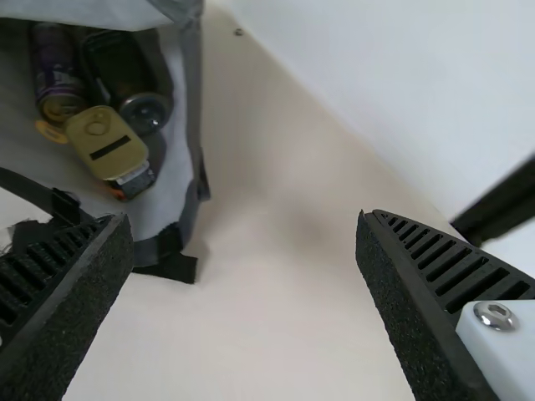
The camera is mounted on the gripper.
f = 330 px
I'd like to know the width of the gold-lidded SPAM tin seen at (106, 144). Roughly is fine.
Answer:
6 cm
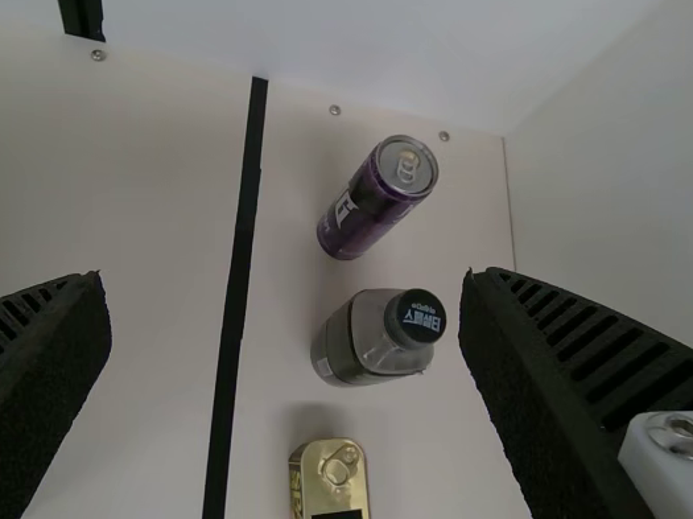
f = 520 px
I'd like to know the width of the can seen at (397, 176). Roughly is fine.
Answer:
5 cm
